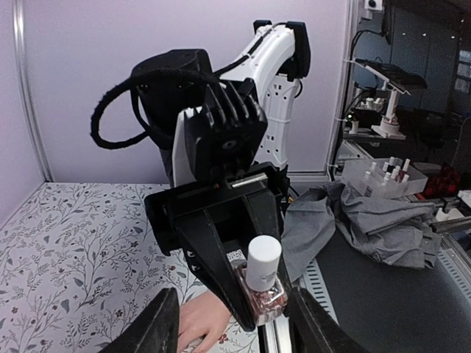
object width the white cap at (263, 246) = 14 mm
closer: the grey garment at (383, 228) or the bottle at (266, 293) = the bottle
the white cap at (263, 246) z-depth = 113 mm
